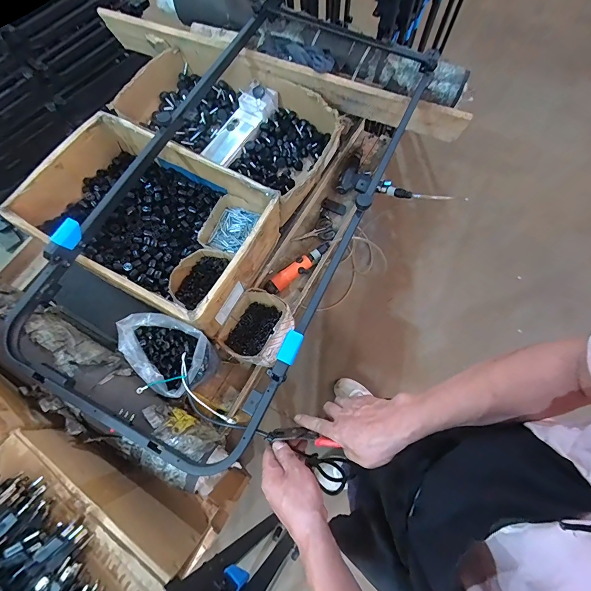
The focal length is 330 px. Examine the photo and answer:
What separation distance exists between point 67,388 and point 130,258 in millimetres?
364

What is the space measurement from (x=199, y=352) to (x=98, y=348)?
7.81 inches

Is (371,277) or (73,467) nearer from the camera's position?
(73,467)

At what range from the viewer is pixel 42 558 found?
0.43 metres

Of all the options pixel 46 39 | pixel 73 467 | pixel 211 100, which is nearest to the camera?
pixel 73 467

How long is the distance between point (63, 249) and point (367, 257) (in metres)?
1.27

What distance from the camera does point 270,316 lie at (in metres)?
0.82

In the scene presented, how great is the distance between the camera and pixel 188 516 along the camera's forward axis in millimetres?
617

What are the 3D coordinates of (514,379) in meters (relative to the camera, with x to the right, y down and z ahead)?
(0.267, 0.102, 0.404)

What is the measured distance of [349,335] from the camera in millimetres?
1502

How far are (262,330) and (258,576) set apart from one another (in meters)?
0.46

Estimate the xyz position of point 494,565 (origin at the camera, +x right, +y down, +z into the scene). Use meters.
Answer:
(0.179, 0.242, 0.303)

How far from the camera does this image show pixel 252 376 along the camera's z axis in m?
0.79

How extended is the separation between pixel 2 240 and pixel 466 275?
2145 millimetres

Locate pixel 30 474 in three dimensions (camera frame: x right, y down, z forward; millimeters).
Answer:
(-391, 264, 483)

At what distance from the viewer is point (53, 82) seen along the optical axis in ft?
4.03

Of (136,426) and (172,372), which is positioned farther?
(172,372)

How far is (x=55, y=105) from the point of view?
4.173ft

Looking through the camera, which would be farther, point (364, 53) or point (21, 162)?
point (21, 162)

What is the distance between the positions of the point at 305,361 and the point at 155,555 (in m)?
1.01

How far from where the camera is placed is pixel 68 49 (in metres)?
1.20

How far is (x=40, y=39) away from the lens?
3.693 ft

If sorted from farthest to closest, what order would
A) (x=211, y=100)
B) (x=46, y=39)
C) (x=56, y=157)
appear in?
1. (x=46, y=39)
2. (x=211, y=100)
3. (x=56, y=157)
